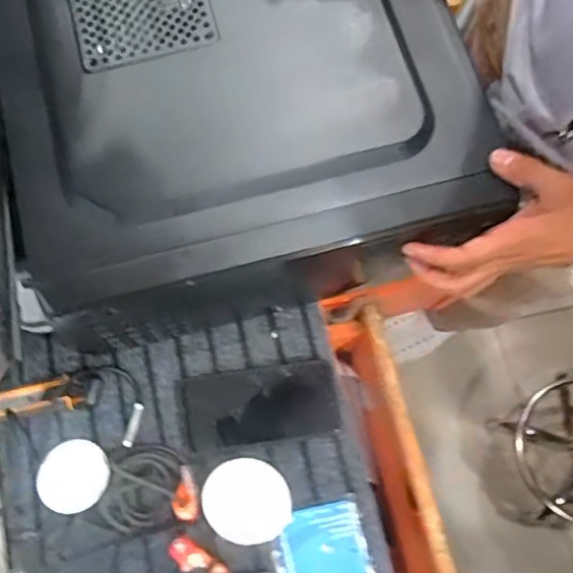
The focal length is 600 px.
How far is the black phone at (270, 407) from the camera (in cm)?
62.6
